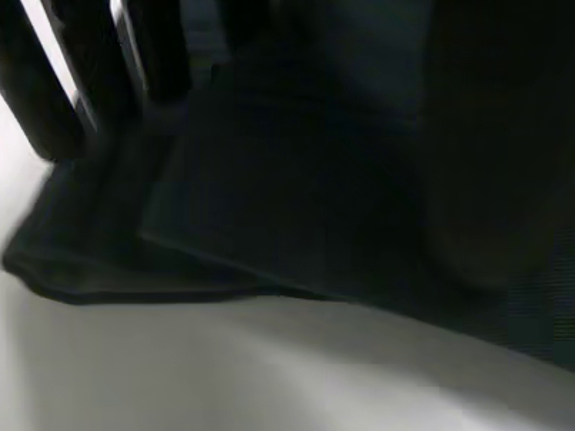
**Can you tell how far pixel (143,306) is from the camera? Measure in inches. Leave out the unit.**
6.8

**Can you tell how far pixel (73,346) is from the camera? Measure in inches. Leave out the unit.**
6.4

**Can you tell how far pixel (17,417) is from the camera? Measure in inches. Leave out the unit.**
5.8

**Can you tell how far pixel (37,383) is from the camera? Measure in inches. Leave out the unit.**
6.1

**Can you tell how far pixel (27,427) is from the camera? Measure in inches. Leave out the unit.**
5.7

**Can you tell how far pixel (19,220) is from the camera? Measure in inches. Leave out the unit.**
8.0

